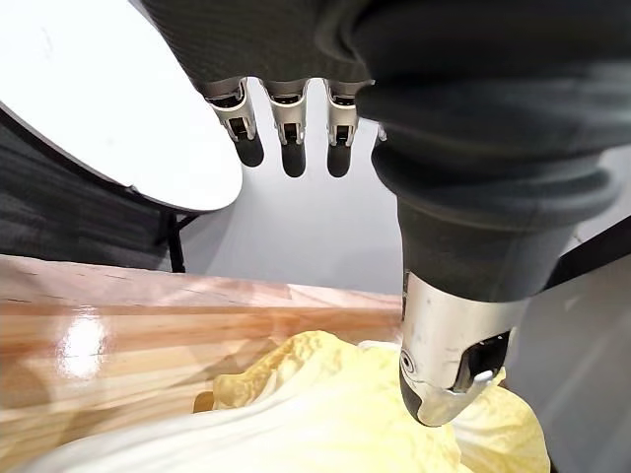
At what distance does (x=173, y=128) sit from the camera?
0.560 meters

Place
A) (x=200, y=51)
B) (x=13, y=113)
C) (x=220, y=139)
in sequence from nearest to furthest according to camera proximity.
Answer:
1. (x=200, y=51)
2. (x=13, y=113)
3. (x=220, y=139)

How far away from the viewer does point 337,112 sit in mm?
144

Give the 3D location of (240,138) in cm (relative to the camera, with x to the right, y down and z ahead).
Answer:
(-4.4, -5.6, 15.5)

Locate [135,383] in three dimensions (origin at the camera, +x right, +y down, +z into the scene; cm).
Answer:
(-7.6, 5.6, 12.1)

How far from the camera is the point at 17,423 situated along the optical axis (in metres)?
0.093

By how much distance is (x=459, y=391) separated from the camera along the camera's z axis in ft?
0.289

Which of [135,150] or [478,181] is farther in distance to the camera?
[135,150]

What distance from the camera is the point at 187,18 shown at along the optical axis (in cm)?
6.2

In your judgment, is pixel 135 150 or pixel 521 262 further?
pixel 135 150

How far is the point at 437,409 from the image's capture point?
0.311 ft

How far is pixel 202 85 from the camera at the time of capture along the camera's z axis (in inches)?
3.59

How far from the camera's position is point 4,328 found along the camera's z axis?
3.14 inches

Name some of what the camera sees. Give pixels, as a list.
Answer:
- cabbage (325, 415)

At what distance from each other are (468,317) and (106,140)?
52.1 cm

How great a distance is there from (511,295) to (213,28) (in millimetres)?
88

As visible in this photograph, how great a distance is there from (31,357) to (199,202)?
1.614ft

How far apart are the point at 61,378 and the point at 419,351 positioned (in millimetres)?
119
